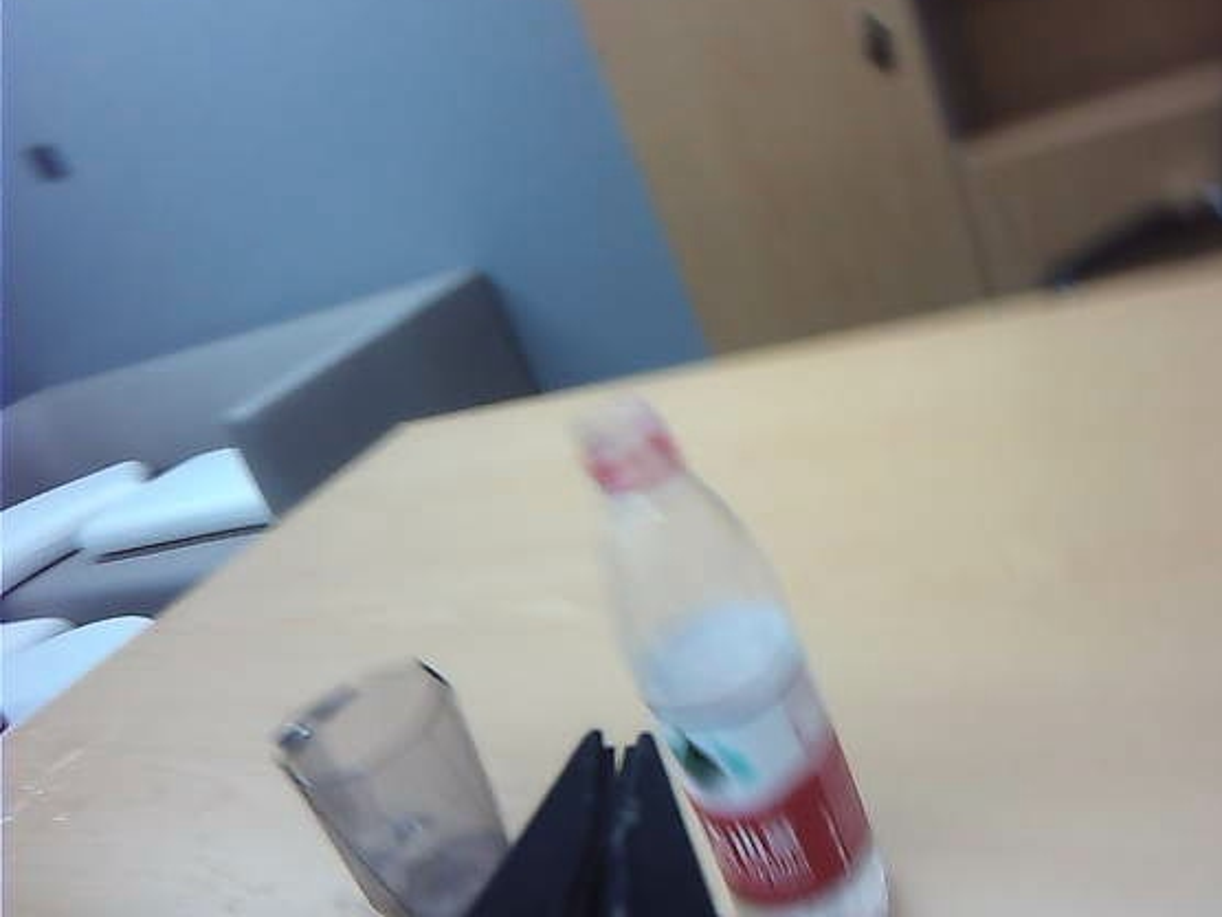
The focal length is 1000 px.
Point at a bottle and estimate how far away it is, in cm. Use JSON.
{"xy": [719, 687], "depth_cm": 34.8}
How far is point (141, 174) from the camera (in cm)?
275.8
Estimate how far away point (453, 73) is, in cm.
231.8
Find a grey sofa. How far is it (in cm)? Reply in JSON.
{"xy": [363, 392], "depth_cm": 212.7}
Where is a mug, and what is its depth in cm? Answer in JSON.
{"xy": [398, 781], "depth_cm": 45.3}
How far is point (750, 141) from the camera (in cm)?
164.9
